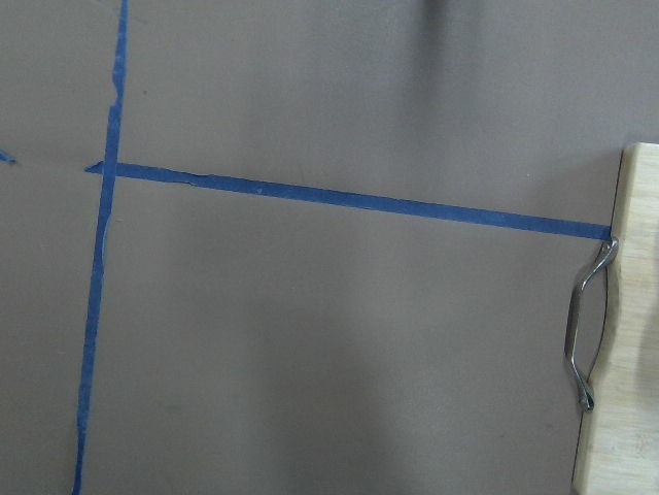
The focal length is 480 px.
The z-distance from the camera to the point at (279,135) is 33.7 cm.
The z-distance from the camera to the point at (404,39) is 32.6 cm.
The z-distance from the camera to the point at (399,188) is 33.2 cm.
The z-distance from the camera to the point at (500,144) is 32.4 cm.
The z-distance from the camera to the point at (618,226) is 31.1 cm.
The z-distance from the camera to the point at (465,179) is 32.8 cm.
